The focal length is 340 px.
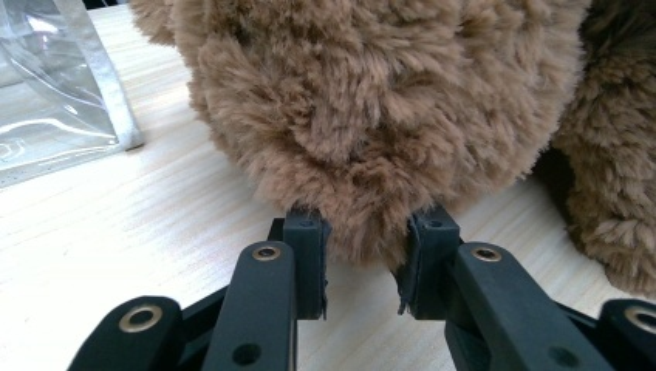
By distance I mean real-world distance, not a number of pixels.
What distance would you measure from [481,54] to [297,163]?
0.168ft

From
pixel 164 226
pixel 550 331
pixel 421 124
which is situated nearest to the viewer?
pixel 550 331

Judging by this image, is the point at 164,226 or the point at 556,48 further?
the point at 164,226

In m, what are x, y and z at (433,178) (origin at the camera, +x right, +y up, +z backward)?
(0.024, 0.002, -0.076)

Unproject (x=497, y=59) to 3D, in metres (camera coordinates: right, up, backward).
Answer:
(0.041, 0.031, -0.081)

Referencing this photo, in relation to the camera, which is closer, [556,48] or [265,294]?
[265,294]

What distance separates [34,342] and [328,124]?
126 mm

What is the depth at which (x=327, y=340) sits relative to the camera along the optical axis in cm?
11.6

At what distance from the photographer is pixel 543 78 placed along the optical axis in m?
0.085

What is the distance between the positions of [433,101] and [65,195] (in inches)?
6.63

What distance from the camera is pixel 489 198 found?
6.39 inches

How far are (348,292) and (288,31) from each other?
94mm

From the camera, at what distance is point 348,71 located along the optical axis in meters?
0.075

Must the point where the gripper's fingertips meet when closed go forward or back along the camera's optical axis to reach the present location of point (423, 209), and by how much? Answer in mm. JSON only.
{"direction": "back", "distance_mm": 33}

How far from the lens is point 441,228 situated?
7.4cm

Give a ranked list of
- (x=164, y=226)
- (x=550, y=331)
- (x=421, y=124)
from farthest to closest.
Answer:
(x=164, y=226)
(x=421, y=124)
(x=550, y=331)

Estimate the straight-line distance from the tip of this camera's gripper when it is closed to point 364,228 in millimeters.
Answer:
33

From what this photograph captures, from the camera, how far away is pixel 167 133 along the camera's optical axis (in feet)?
0.619

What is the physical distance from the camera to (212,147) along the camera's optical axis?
181mm

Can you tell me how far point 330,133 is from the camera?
7.3cm

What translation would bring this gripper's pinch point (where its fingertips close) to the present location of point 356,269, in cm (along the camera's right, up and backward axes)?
(0.2, -2.6, -2.1)

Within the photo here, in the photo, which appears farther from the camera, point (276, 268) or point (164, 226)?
point (164, 226)

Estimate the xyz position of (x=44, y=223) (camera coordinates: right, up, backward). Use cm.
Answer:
(-12.4, -1.6, -14.5)

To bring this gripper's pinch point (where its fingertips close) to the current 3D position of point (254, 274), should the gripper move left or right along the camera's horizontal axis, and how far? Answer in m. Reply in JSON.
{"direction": "left", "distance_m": 0.023}

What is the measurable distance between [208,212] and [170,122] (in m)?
0.076

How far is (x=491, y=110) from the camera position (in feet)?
0.280

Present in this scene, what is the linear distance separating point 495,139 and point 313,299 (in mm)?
58
